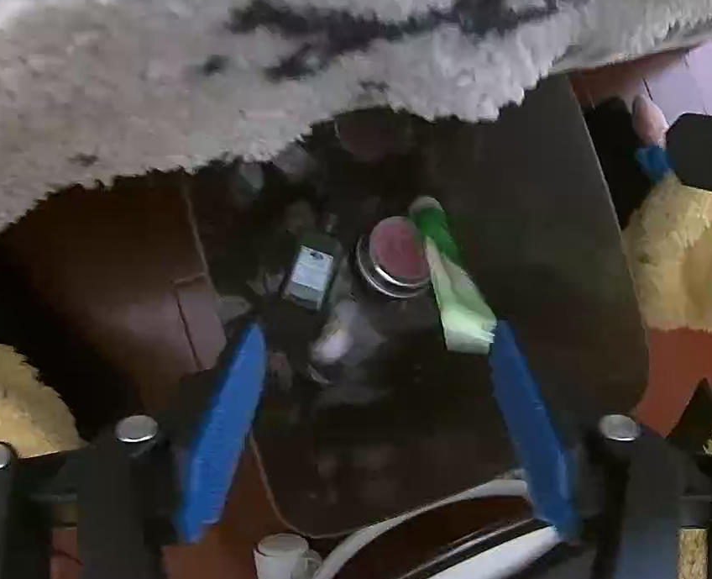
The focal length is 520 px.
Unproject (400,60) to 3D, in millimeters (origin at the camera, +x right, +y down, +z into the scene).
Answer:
(11, -59, 124)

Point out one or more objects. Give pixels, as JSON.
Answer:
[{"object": "small carton", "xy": [311, 268]}, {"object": "round-lidded jar", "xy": [398, 256]}]

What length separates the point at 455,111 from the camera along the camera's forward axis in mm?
148

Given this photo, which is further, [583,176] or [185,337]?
[185,337]

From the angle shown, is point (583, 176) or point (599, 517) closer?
point (599, 517)

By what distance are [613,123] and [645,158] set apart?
0.150 feet

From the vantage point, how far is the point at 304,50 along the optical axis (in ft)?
0.360

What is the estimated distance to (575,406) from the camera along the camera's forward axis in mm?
88

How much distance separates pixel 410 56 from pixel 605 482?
4.23 inches

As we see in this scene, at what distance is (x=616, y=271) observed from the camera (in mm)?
237

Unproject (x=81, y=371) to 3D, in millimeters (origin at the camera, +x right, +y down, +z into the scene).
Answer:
(-219, 73, 373)

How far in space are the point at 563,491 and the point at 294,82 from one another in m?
0.110

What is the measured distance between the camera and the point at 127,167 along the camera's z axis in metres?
0.144

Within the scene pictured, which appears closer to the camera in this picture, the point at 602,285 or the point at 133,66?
the point at 133,66

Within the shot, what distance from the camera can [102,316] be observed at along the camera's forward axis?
387 millimetres

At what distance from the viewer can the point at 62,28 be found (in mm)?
72

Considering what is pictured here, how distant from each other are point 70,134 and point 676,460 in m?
0.143

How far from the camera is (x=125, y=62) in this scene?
0.090 m
